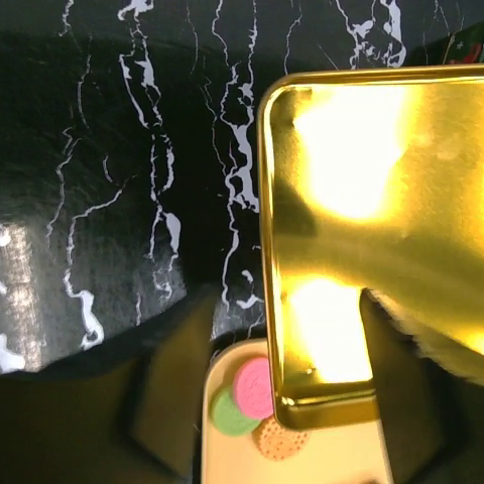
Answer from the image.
> Which side should the pink cookie at (252, 383) be moved toward, right or left in this photo, to come in line with the gripper?
Right.
> In which horizontal direction in the image should the gripper be moved to line up with the orange cookie at (276, 443)?
Left.
